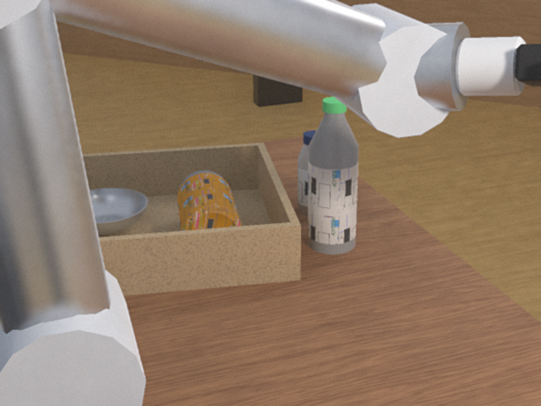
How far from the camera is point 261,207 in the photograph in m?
1.179

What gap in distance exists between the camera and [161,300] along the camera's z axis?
0.944 meters

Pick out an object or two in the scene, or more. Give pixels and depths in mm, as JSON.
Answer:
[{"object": "bottle", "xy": [332, 183], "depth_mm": 1006}]

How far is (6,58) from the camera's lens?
1.469 ft

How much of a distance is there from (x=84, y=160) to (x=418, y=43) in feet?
2.136

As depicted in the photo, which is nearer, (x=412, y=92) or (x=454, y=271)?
(x=412, y=92)

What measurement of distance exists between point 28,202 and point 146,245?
453 mm

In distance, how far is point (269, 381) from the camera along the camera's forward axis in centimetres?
79.8

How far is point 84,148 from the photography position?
3374 mm

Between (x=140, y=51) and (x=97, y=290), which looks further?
(x=140, y=51)

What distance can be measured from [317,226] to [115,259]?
0.267 metres

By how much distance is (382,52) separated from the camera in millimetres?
667

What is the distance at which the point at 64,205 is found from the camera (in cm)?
49.8

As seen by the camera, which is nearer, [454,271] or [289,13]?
[289,13]

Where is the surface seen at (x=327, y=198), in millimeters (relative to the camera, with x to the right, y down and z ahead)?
(73, -6, 1016)

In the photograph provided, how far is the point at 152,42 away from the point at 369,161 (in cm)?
269.5

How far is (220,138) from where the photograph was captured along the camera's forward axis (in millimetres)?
3473

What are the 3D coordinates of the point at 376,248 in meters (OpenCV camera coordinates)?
(0.142, 0.060, 1.062)
